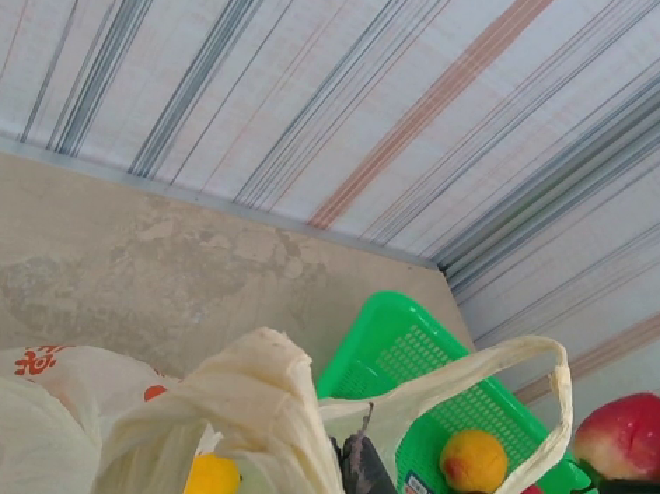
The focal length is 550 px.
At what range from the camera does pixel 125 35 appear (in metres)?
0.508

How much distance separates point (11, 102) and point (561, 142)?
693mm

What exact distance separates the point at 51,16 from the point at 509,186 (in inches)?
25.58

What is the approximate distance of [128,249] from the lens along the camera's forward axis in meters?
0.538

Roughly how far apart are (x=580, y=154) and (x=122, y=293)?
668 millimetres

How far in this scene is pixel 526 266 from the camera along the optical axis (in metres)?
0.874

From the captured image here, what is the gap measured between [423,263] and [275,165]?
1.178 feet

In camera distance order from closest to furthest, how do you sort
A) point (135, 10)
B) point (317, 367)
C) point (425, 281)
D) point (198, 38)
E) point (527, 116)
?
point (135, 10)
point (198, 38)
point (317, 367)
point (527, 116)
point (425, 281)

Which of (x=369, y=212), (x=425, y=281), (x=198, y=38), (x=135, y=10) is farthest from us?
(x=425, y=281)

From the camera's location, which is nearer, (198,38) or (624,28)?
(198,38)

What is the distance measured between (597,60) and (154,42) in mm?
526

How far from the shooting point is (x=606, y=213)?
79.6 cm

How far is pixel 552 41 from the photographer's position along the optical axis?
0.644m

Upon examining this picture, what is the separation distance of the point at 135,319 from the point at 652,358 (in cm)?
64.7

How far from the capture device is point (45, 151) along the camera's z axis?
22.16 inches

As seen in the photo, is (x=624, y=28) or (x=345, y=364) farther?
(x=624, y=28)

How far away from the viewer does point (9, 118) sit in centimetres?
53.9

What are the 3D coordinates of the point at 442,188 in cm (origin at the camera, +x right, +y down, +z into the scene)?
(16.6, -8.6, 81.4)

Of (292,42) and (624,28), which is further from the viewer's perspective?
(624,28)

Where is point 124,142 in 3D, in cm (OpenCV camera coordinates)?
(-22.4, -11.3, 59.9)

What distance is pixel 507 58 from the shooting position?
64.7 centimetres

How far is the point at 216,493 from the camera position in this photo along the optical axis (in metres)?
0.372

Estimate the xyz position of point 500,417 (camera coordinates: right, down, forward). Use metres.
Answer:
(0.203, 0.203, 0.636)
